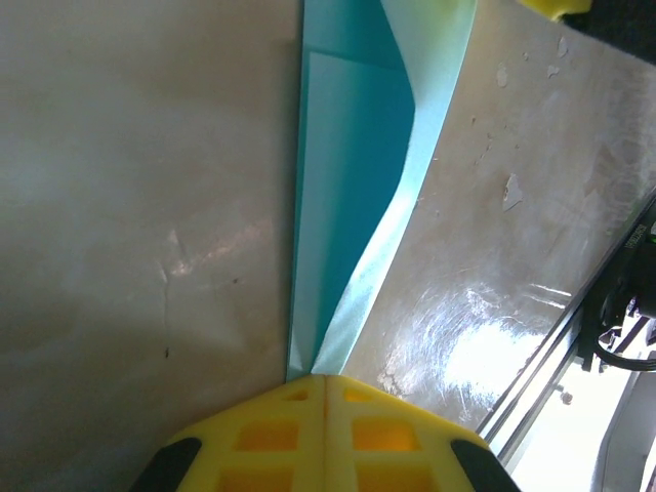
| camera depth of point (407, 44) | 86mm |
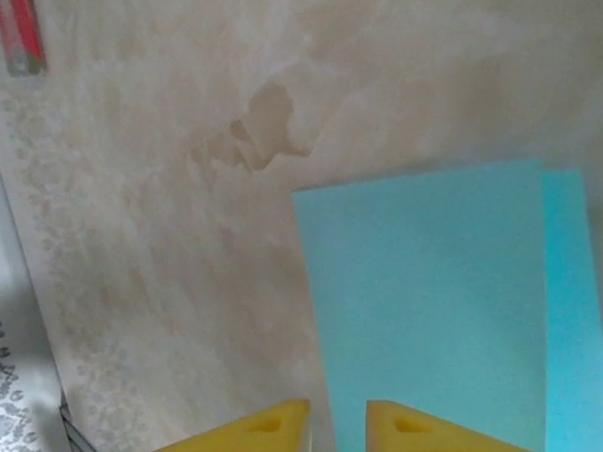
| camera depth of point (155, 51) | 226mm |
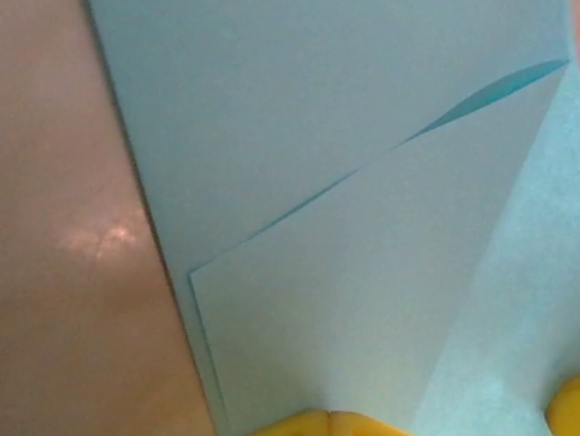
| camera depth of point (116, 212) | 58mm |
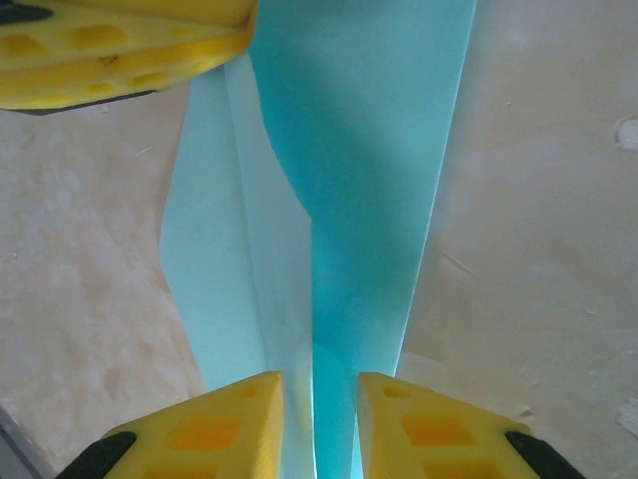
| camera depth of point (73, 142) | 178mm |
